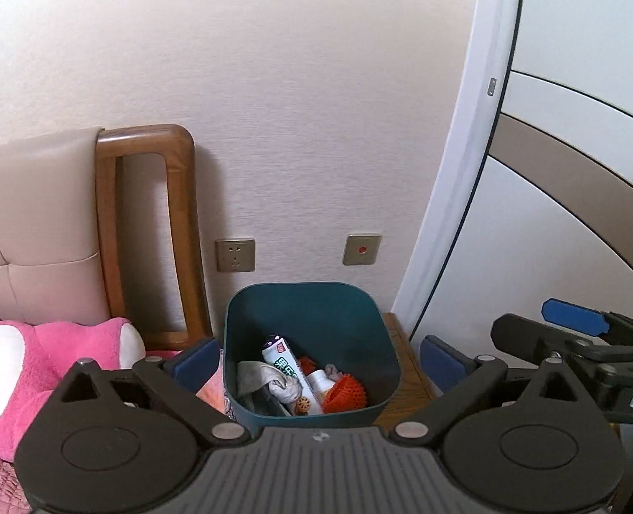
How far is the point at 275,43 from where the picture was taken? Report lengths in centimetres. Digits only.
43.6
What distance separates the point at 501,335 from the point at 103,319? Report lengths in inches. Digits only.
24.8
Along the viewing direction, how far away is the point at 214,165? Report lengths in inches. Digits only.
21.0
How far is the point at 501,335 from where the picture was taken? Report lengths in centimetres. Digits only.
13.4
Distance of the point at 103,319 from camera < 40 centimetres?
No
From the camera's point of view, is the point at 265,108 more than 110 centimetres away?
No
